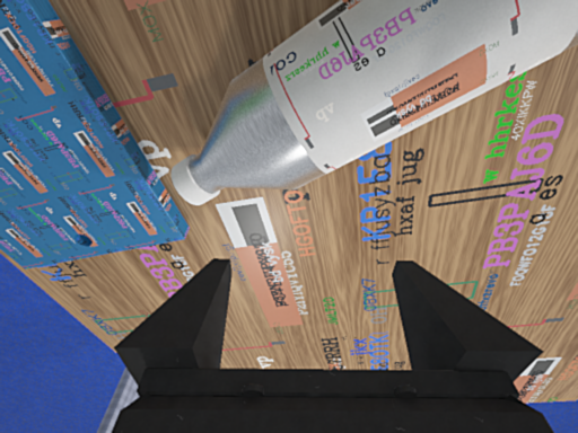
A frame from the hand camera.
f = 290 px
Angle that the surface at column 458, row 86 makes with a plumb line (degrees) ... 66
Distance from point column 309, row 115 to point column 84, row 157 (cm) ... 16.9
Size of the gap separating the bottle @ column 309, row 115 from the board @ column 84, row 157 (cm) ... 3.9
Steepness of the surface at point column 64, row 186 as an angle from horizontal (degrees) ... 0
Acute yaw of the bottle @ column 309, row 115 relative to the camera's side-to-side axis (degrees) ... 33
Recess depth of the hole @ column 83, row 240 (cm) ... 0.6
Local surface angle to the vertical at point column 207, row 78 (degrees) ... 90
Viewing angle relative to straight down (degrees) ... 39
